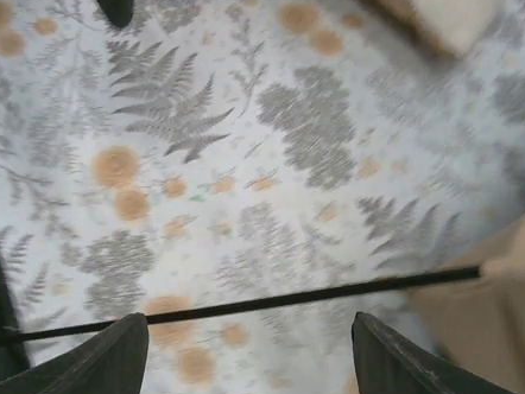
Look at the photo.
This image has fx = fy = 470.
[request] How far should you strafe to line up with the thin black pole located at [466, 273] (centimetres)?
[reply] 8.4 cm to the right
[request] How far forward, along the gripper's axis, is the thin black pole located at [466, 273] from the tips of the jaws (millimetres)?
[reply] 33 mm
